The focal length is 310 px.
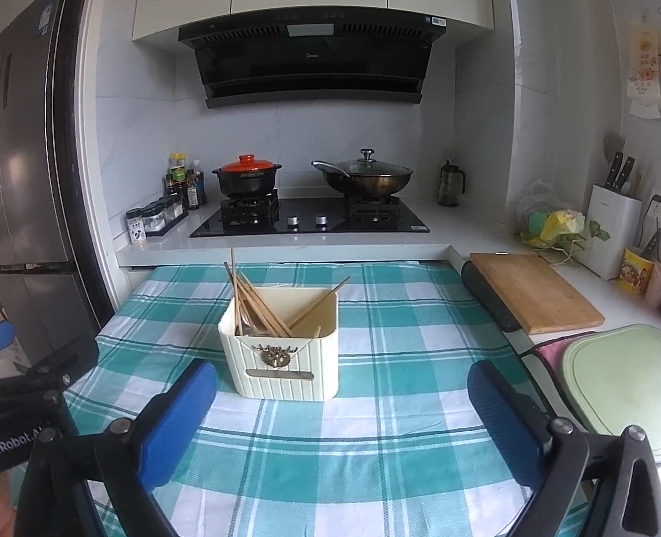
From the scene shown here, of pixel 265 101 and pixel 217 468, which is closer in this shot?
pixel 217 468

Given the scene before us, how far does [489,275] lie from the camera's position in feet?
2.00

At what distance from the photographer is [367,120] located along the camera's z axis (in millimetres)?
1202

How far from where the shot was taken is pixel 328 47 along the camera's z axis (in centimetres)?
90.4

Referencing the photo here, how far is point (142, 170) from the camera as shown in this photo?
951mm

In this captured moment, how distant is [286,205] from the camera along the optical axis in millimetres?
1190

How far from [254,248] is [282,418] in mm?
520

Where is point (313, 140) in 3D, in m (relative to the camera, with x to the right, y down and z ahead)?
(-0.077, -0.552, 1.238)

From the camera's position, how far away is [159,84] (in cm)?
94.7

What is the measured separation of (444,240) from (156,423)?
0.88 m

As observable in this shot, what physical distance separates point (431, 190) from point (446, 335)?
94.3 cm

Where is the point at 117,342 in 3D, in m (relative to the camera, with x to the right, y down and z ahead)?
(-0.459, 0.156, 0.526)

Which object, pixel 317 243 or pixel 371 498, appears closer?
pixel 371 498

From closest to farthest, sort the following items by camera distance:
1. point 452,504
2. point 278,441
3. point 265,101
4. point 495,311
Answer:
1. point 452,504
2. point 278,441
3. point 495,311
4. point 265,101

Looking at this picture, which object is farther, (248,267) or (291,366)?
(248,267)

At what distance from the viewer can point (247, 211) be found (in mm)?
1034

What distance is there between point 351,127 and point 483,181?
1.961 feet

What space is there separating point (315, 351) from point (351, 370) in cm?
13.4

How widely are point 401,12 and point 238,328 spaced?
100.6cm

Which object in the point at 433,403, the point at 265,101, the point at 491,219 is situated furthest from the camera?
the point at 265,101

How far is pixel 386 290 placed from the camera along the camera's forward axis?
0.72 metres

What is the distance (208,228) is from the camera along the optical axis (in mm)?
962

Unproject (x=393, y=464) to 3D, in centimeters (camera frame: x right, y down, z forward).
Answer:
(7.8, 24.9, 32.6)
